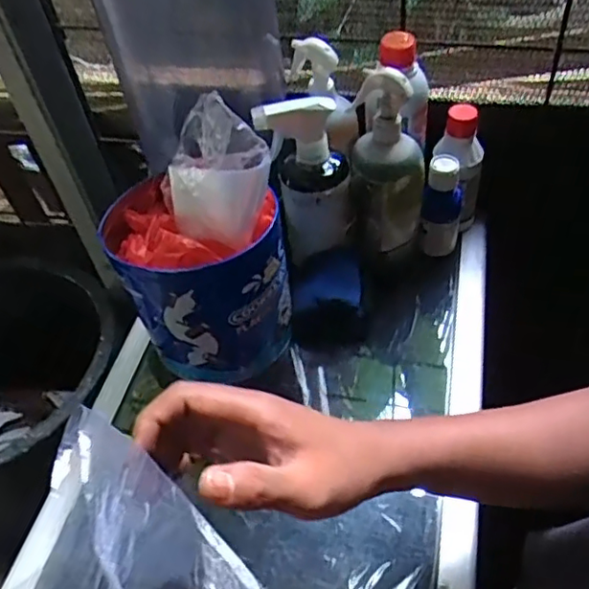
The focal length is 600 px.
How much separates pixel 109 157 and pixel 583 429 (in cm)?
68.7

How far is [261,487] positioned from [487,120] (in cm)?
49.6

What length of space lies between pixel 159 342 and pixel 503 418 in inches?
13.33

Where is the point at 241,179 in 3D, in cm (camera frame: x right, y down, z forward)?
(-4.2, -9.1, 49.3)

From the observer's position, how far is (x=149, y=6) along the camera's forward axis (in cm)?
67.6

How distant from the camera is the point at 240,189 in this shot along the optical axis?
1.638 ft

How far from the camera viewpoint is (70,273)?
3.348ft

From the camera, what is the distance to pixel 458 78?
25.60 inches

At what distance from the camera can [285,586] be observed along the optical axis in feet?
1.86

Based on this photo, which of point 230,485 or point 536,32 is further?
point 536,32

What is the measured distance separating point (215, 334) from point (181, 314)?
0.04 m

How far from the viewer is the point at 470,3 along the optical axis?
1.937 ft

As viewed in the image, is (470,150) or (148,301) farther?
(470,150)

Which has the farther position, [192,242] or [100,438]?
[192,242]

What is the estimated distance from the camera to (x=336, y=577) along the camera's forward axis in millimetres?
581

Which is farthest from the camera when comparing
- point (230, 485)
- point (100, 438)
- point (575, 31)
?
point (575, 31)

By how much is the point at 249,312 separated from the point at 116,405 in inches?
7.48

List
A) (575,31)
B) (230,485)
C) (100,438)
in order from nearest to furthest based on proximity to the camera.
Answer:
(100,438) → (230,485) → (575,31)

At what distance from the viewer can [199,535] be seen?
30.9cm

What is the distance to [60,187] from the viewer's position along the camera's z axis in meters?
0.81

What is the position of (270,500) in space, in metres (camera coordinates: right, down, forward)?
(-0.012, 0.101, 0.294)

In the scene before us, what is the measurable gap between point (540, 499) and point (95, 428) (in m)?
0.29

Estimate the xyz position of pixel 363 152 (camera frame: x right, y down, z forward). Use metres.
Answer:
(0.068, -0.138, 0.596)
